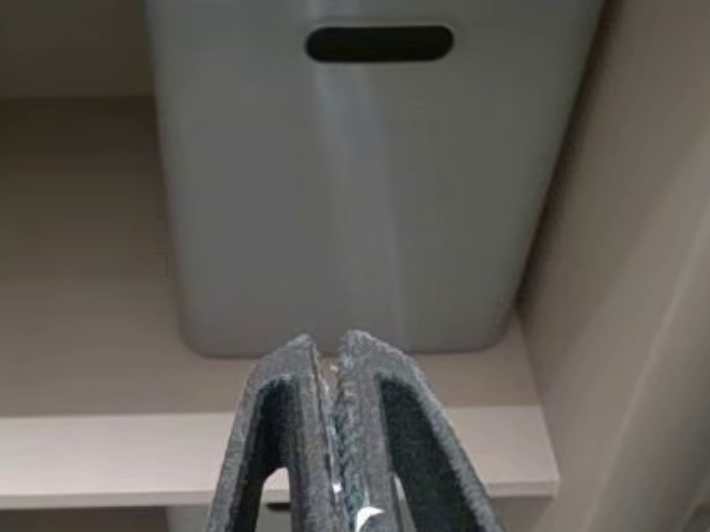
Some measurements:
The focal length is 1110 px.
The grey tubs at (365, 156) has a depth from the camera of 66.5 cm.
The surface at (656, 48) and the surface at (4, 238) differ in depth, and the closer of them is the surface at (656, 48).
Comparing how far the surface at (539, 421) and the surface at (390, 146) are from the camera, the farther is the surface at (539, 421).
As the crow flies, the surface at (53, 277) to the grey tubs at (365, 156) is 29.7 cm.
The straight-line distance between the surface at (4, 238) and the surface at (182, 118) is 29.5 cm.
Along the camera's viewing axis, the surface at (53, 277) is 83.6 cm out.
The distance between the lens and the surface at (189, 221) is 69.2 cm.
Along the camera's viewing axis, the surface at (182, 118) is 63.7 cm out.
